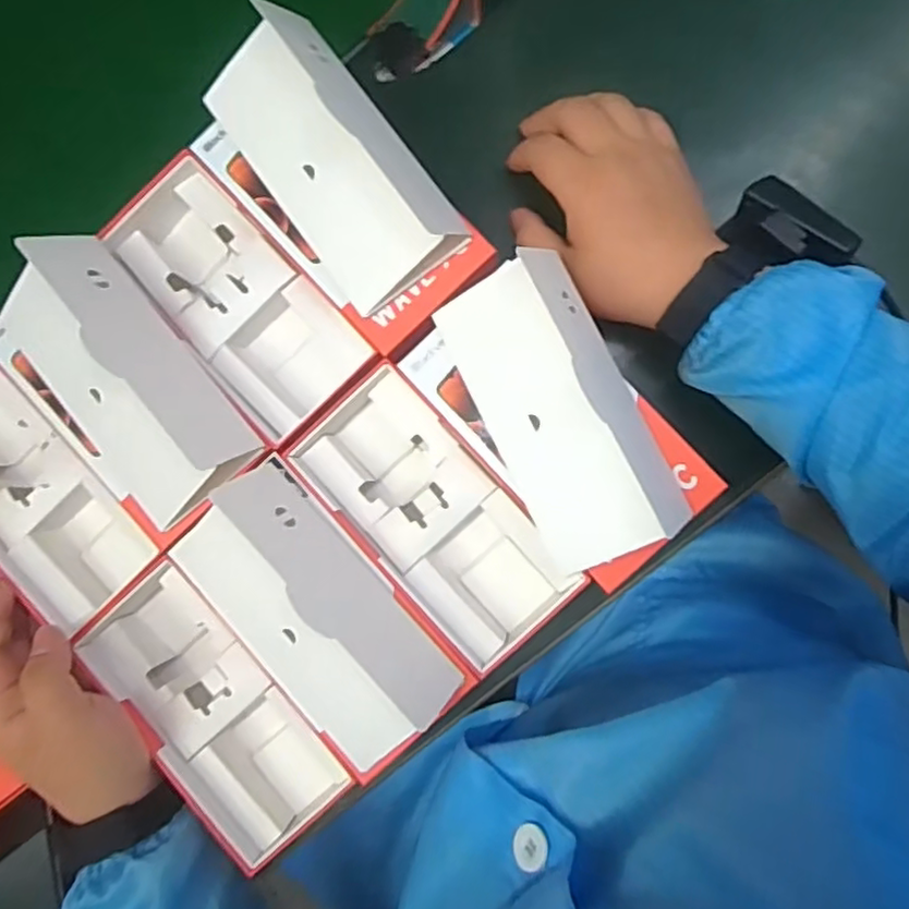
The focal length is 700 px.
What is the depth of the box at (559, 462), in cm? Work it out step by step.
Edge pixels: (390, 573), (618, 368)
Actual size ≈ 17.8 cm
Apparent size = √((618 - 390)² + (573 - 368)²) = 307 px
Distance = focal length × actual size / apparent size = 700 × 17.8 / 307 = 40.6 cm
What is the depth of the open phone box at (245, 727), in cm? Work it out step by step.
Edge pixels: (213, 491), (418, 736)
Actual size ≈ 20.0 cm
Apparent size = √((418 - 213)² + (736 - 491)²) = 319 px
Distance = focal length × actual size / apparent size = 700 × 20.0 / 319 = 43.9 cm
